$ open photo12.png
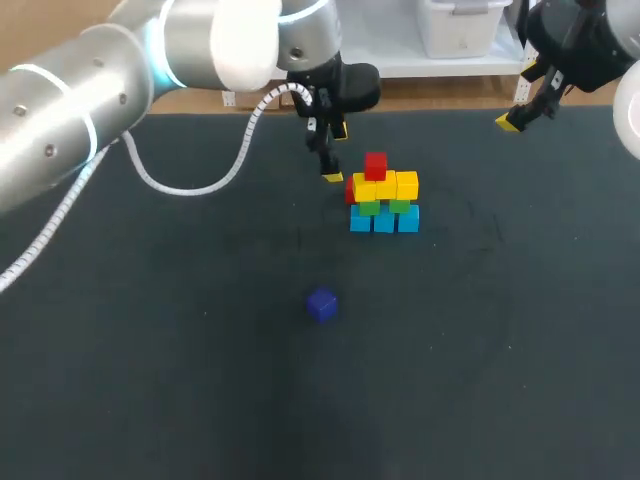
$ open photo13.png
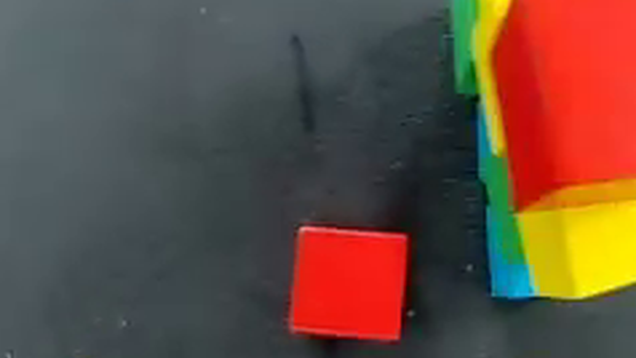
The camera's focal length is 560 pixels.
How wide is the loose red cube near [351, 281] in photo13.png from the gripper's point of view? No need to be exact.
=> about 3 centimeters
